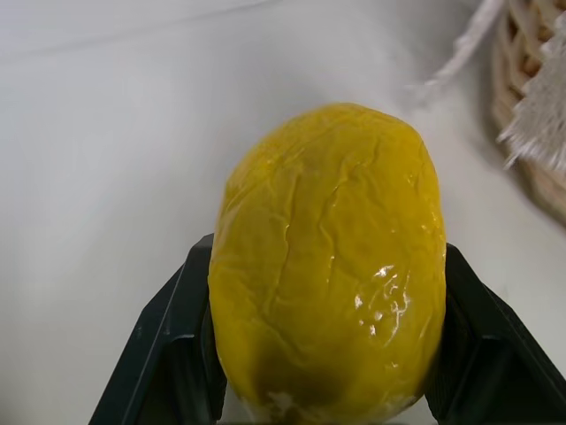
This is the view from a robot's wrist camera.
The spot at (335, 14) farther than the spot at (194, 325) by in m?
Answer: 0.128
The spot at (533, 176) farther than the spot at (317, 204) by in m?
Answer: 0.061
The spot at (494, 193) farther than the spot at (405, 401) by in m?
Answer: 0.066
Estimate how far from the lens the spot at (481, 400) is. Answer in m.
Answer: 0.062
